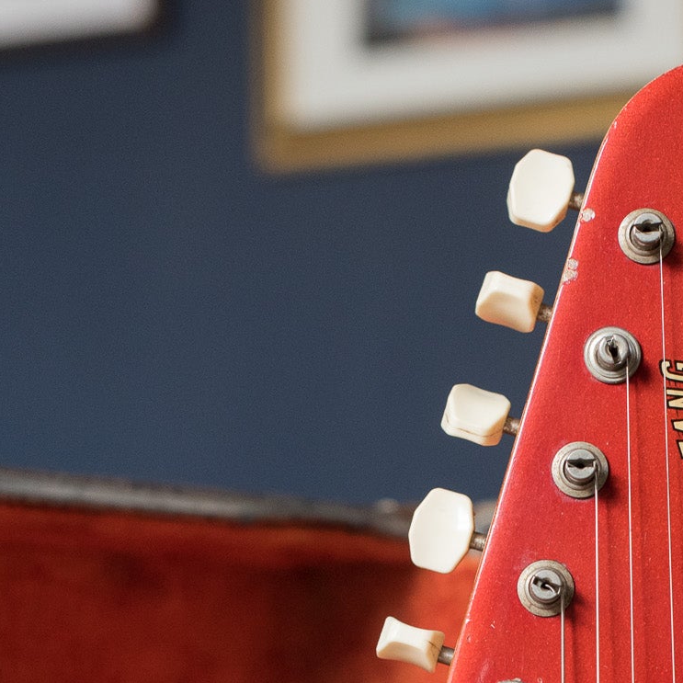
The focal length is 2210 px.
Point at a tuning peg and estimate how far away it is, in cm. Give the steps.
Position in the image: (444, 530)
Opposite edges: (429, 570), (456, 494)
Size in pixels = √((456 − 429)² + (570 − 494)²) = 81 px
True size ≈ 1.6 cm
Distance = focal length × true size ÷ size in pixels = 2210 × 1.6 ÷ 81 = 43.7 cm
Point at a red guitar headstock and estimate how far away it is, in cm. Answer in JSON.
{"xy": [655, 560], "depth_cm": 43.9}
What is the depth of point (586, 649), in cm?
43.7
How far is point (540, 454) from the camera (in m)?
0.441
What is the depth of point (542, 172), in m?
0.435
